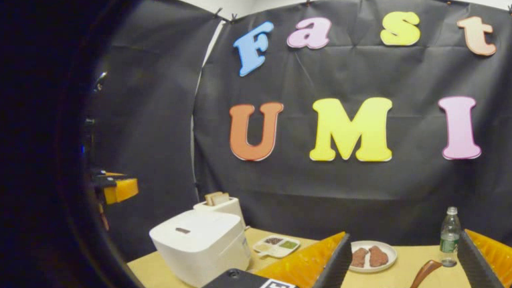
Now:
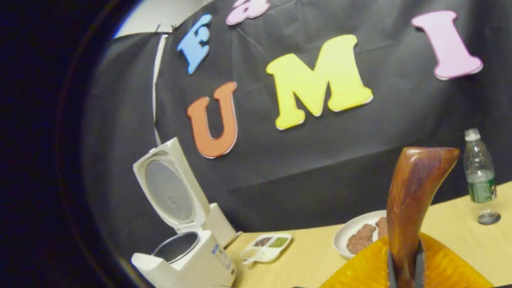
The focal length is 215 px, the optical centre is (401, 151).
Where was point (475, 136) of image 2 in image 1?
[453, 212]
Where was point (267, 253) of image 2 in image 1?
[278, 251]
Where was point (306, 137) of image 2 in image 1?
[331, 172]
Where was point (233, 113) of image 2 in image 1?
[274, 130]
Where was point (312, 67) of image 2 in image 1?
[351, 118]
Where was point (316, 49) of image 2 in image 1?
[357, 103]
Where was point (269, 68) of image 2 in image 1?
[315, 105]
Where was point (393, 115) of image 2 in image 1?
[402, 175]
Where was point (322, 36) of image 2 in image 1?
[365, 91]
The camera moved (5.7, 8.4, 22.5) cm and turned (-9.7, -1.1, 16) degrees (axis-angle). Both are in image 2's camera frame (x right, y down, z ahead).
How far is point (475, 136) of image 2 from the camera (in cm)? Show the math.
Same point in image 1: (453, 212)
Lens distortion: too large to triangulate
Estimated depth: about 41.9 cm
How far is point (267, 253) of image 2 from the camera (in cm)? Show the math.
Same point in image 1: (278, 251)
Lens distortion: too large to triangulate
Estimated depth: about 44.2 cm
